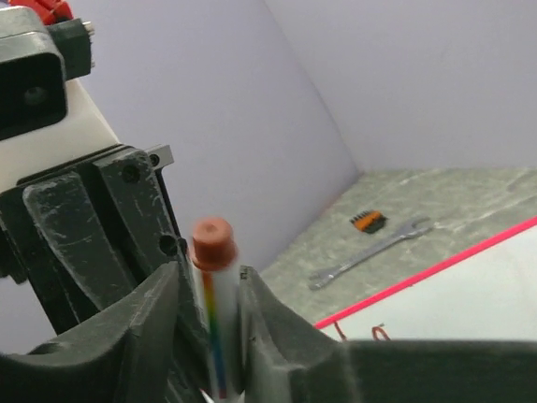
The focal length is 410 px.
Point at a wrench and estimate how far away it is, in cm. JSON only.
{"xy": [409, 231], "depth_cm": 66.8}
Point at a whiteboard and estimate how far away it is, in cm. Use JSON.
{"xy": [522, 290], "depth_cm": 29.0}
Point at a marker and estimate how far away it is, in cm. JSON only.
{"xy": [213, 248], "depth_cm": 8.6}
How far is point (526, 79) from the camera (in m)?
0.55
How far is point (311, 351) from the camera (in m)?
0.07
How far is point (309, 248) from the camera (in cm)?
82.0
